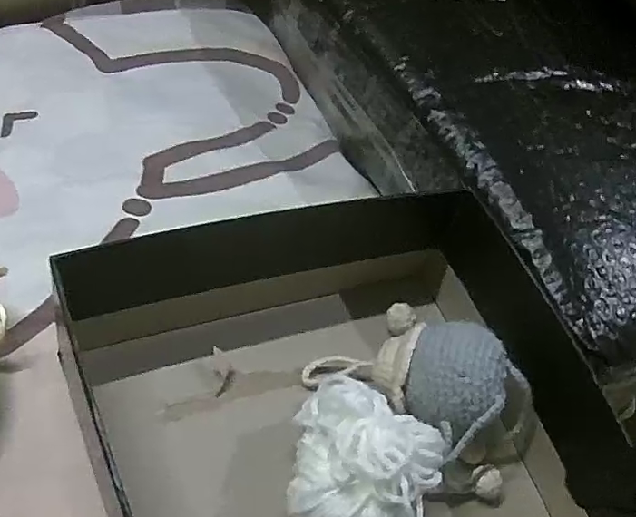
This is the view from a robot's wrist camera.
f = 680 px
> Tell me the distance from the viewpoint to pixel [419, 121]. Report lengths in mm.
Approx. 336 millimeters.
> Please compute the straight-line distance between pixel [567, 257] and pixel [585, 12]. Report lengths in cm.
Approx. 23.2 centimeters.
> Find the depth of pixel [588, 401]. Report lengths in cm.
Approx. 26.3 centimeters.
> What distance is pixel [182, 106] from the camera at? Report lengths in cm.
Approx. 38.2 centimeters.
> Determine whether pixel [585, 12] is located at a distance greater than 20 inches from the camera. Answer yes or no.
No.
